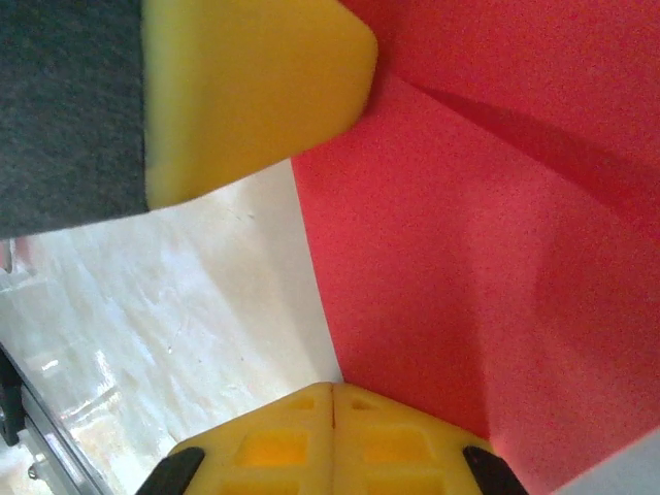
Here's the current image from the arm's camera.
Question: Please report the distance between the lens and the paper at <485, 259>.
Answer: 6.6 cm

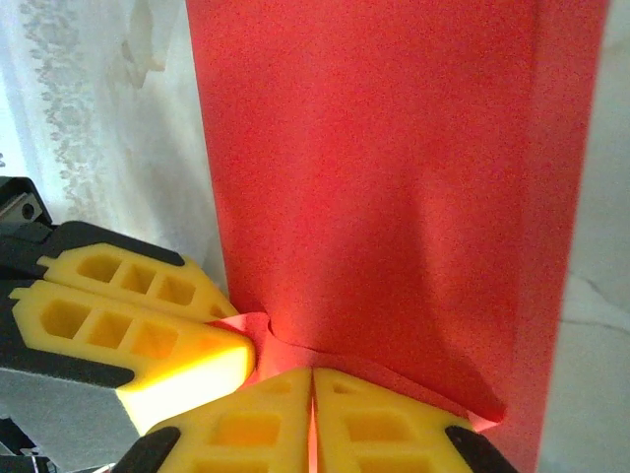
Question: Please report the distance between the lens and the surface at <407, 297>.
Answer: 7.1 cm

